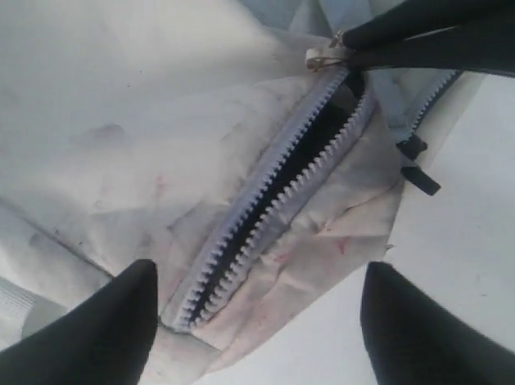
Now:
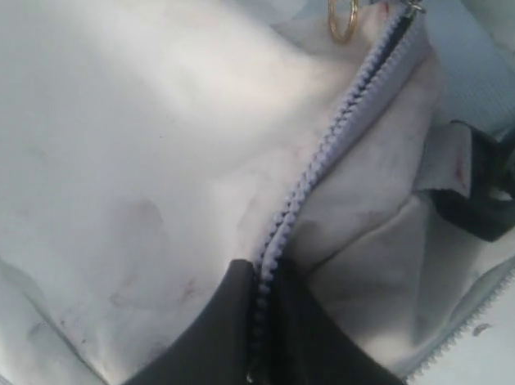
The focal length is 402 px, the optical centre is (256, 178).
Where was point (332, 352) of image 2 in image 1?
on the gripper
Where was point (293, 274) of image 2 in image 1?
on the gripper
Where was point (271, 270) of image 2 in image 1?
on the gripper
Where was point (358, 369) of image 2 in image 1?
on the gripper
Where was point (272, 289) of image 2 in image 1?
on the gripper
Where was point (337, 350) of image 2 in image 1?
on the gripper
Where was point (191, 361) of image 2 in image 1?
on the gripper
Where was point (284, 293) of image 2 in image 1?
on the gripper
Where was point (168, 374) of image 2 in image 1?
on the gripper
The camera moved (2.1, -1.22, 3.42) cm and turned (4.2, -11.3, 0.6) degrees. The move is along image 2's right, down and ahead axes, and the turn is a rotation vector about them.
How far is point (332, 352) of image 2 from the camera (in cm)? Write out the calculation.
In image 1: it moves with the camera, so can't triangulate
Depth by eye ~ 7.2 cm
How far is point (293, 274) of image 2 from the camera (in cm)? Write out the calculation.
In image 1: it moves with the camera, so can't triangulate
Depth by eye ~ 10.5 cm
